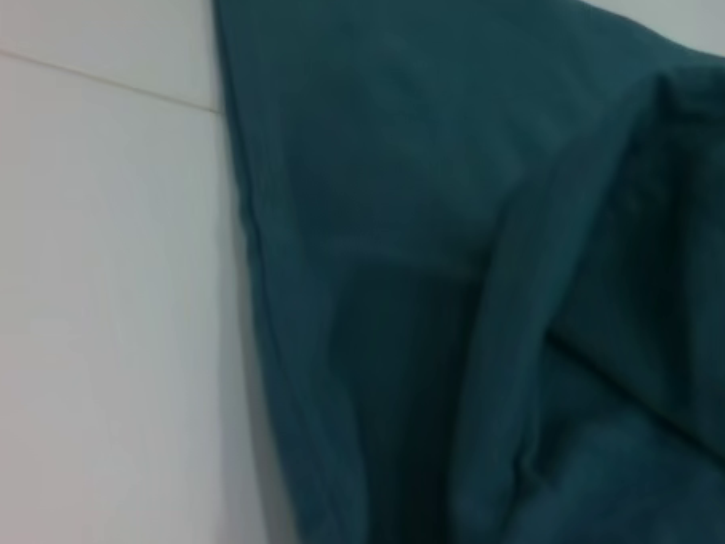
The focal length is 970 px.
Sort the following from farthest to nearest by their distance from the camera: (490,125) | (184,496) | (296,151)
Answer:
(490,125) > (296,151) > (184,496)

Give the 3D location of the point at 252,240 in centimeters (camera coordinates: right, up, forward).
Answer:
(-3.0, 0.9, 26.5)

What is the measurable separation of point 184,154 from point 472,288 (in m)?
0.094

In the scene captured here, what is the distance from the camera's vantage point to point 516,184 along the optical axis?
13.87 inches

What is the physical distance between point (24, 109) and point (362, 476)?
0.433ft

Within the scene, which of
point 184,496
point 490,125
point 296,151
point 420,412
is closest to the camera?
point 184,496

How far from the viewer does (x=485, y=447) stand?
0.801 ft

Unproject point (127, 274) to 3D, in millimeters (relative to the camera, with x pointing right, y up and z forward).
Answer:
(-57, -1, 239)

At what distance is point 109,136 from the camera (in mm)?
270

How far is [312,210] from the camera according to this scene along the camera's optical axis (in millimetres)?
286

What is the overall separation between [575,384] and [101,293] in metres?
0.137

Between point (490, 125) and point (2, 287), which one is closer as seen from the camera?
point (2, 287)

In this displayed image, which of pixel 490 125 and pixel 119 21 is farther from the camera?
pixel 490 125

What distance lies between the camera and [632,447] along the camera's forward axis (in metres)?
0.275

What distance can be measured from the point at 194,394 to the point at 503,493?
7.9 centimetres

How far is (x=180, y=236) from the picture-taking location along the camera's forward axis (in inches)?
10.07

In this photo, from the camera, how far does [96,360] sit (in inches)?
8.57

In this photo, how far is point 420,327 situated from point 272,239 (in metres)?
0.048

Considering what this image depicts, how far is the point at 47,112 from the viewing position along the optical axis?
0.868ft

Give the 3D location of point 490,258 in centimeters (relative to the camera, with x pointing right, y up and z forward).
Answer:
(4.1, 0.4, 31.1)

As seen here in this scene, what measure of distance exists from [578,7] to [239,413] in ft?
1.159

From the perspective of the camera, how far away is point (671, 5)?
593mm
